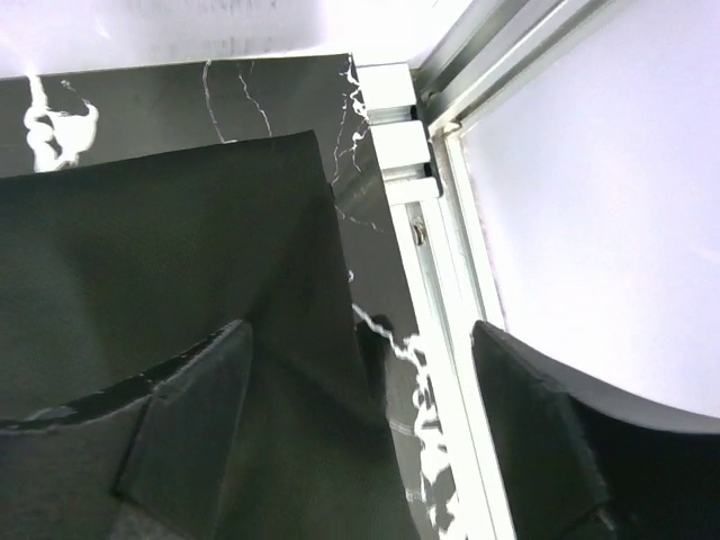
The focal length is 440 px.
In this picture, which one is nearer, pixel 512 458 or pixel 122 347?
pixel 512 458

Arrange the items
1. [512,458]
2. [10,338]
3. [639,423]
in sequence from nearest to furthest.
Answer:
[639,423]
[512,458]
[10,338]

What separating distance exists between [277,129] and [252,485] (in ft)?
0.46

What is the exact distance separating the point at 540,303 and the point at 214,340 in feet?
0.45

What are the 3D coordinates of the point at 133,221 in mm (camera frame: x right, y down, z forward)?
(-85, -20, 161)

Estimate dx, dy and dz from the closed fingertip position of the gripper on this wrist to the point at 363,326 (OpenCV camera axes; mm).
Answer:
(2, 3, 39)

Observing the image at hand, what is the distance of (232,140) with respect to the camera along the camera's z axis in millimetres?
179

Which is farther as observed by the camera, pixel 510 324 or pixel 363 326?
pixel 510 324

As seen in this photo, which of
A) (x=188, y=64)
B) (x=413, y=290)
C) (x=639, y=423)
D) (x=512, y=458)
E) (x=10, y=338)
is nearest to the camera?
(x=639, y=423)

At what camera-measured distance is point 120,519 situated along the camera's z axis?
73 millimetres

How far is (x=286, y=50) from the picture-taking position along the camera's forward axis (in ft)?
0.60

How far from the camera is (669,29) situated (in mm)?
129

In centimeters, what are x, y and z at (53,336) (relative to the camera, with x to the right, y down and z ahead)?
(-11.2, 2.2, 15.6)

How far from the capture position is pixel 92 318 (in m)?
0.16

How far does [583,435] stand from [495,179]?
0.509ft

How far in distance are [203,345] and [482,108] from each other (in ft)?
0.56

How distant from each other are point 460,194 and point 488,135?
0.104ft

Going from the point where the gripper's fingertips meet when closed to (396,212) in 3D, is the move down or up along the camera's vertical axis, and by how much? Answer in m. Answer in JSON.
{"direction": "up", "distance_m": 0.049}

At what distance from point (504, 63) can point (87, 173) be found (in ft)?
0.55

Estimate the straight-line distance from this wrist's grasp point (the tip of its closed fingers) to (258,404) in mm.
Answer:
52

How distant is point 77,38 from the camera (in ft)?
0.49

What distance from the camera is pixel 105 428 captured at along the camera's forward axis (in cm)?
6.8

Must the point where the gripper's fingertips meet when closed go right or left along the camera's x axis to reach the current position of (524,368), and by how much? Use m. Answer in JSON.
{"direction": "right", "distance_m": 0.040}

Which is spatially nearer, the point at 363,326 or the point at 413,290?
the point at 363,326

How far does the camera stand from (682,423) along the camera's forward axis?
0.06 m

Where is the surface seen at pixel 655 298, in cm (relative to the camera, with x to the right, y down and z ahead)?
(9.6, 0.8, 14.4)

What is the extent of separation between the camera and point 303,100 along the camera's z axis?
18.8 centimetres
